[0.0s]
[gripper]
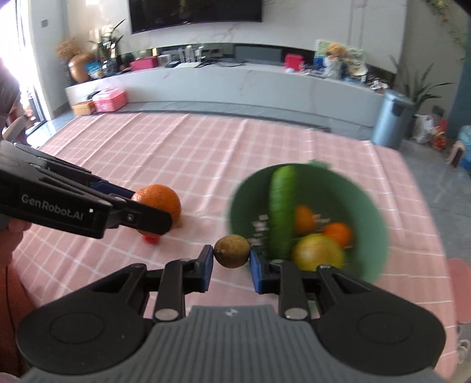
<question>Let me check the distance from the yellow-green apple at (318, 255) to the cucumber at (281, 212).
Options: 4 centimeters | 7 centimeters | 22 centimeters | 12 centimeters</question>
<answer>7 centimeters</answer>
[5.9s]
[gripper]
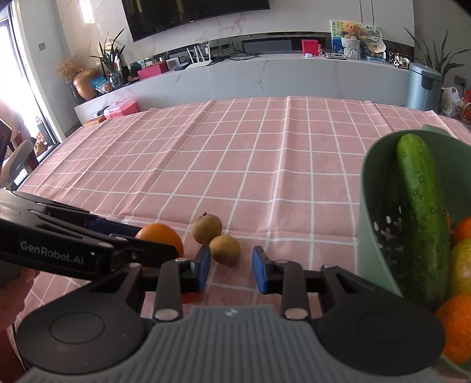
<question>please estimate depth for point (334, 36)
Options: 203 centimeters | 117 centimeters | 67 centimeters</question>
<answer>117 centimeters</answer>
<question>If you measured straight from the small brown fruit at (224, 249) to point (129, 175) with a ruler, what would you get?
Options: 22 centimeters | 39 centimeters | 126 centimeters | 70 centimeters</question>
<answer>22 centimeters</answer>
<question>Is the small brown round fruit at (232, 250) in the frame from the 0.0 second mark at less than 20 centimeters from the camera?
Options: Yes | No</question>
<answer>Yes</answer>
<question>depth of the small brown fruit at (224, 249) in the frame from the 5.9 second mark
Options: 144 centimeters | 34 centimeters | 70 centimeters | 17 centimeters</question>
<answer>17 centimeters</answer>
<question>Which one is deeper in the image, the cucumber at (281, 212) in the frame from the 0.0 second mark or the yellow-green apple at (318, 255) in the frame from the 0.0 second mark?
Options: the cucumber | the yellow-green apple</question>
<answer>the cucumber</answer>
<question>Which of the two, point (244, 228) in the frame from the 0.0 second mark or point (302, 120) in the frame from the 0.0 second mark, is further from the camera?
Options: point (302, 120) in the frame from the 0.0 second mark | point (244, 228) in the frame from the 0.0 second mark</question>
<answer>point (302, 120) in the frame from the 0.0 second mark</answer>
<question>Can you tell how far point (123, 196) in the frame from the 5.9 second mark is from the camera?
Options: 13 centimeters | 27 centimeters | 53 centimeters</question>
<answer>27 centimeters</answer>
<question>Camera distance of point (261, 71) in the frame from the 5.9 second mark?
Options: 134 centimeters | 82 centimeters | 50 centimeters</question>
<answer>134 centimeters</answer>
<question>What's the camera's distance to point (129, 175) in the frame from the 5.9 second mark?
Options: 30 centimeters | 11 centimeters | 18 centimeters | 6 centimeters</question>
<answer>30 centimeters</answer>
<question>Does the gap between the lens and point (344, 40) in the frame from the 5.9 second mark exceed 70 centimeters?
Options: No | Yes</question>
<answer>Yes</answer>
